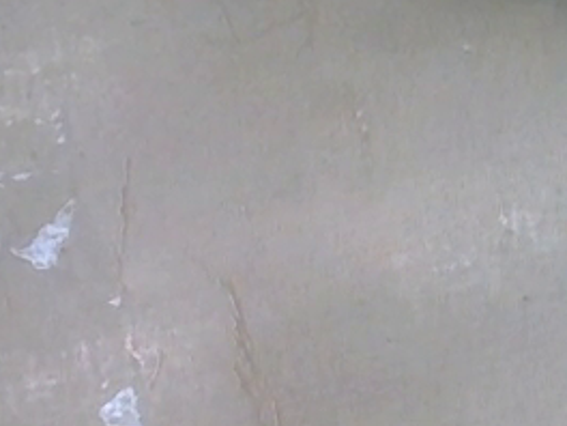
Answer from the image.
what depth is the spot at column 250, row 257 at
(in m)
Approx. 0.343 m.
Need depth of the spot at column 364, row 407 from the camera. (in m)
Approx. 0.336 m.
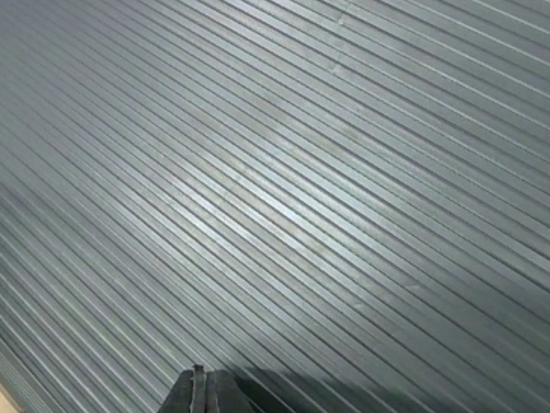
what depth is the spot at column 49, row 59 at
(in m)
Approx. 0.184 m.
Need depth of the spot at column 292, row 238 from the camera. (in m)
Approx. 0.147 m.
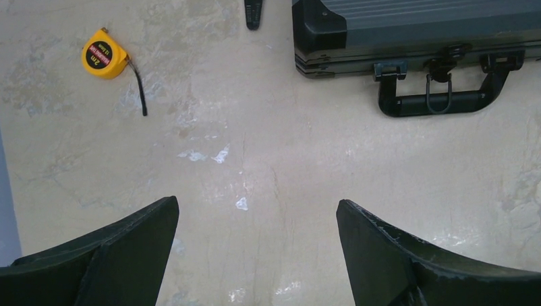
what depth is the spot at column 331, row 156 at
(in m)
Approx. 0.378 m.
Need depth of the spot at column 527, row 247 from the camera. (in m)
Approx. 0.346 m.
